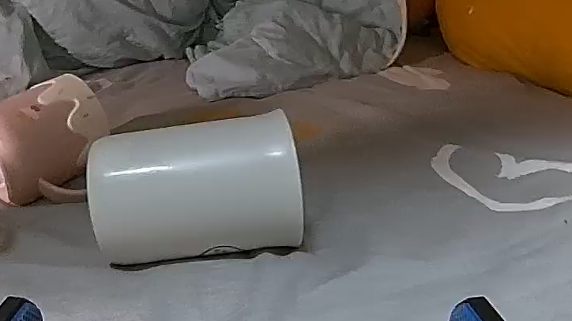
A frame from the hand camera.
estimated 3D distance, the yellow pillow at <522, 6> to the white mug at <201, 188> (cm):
59.6
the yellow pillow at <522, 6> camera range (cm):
59.7
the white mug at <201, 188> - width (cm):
7.2
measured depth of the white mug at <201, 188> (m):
0.247
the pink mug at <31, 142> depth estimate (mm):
327
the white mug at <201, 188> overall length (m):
0.110
